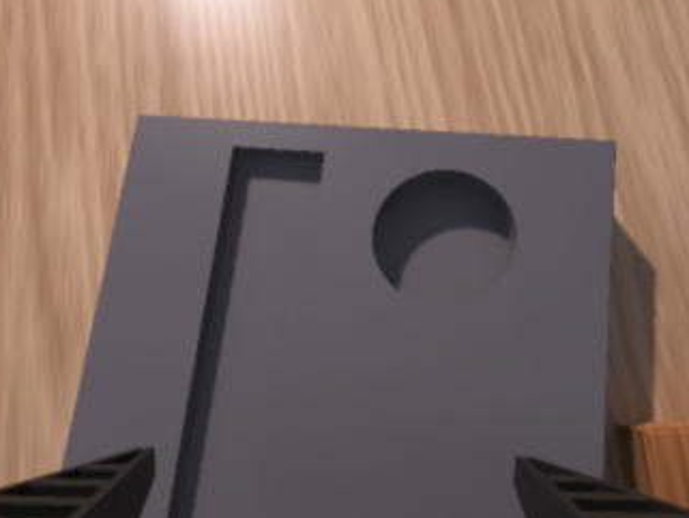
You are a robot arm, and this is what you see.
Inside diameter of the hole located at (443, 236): 36mm
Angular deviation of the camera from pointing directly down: 14 degrees
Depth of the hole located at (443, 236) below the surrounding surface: 12mm
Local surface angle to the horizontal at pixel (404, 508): 0 degrees
